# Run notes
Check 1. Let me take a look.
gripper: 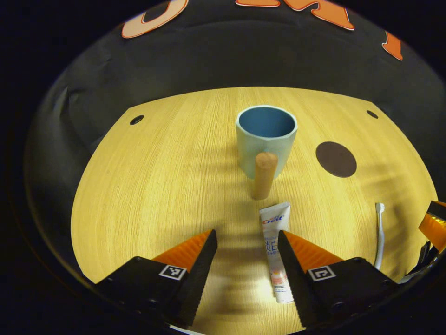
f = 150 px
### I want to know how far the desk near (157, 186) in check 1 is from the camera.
0.245 meters

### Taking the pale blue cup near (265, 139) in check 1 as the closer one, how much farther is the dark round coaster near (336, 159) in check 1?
0.068 meters

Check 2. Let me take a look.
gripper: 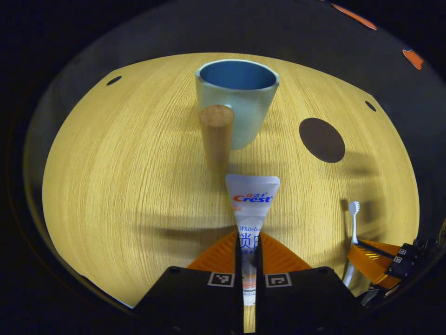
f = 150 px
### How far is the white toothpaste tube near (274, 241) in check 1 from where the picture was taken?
0.144 meters

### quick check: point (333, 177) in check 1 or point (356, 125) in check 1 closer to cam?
point (333, 177) in check 1

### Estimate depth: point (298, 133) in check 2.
0.205 meters

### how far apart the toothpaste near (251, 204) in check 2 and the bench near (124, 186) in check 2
0.165 meters

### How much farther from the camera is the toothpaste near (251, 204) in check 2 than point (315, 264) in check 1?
0.061 meters

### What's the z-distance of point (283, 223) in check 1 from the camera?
0.153 meters

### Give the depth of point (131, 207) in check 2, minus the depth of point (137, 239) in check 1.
-0.028 meters

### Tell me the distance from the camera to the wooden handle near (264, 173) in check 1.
0.148 meters

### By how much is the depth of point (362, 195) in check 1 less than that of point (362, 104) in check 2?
0.114 meters

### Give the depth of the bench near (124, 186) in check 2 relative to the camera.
0.169 meters

